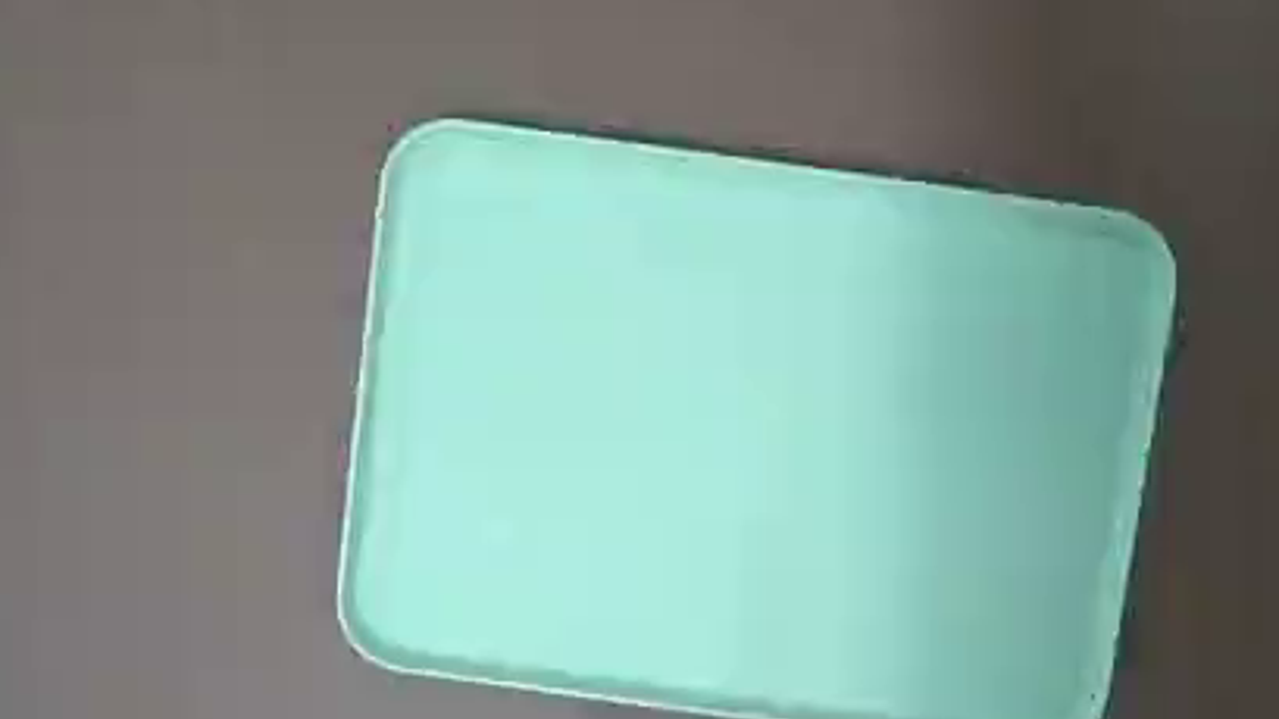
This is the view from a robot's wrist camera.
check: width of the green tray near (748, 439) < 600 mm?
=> yes
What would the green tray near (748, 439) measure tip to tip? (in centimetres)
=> Best guess, 38.6 cm.
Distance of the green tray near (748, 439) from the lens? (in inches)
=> The camera is 23.4 in from the green tray near (748, 439).
